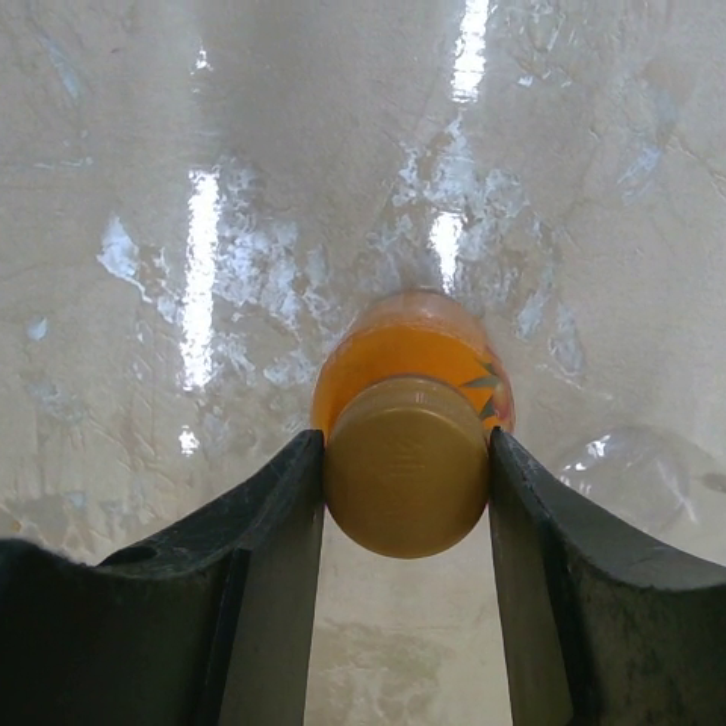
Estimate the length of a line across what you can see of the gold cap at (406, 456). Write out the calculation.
True size: about 4.2 cm
Edges: (406, 377), (406, 557)
Size in the image = 557 - 377 = 180 px
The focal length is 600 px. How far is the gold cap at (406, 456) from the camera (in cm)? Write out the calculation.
Depth = focal length * true size / size in the image = 600 * 4.2 / 180 = 14.0 cm
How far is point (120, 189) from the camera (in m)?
0.23
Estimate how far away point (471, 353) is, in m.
0.17
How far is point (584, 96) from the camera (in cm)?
23.1
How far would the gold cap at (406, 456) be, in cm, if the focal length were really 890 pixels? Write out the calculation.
Depth = focal length * true size / size in the image = 890 * 4.2 / 180 = 20.8 cm
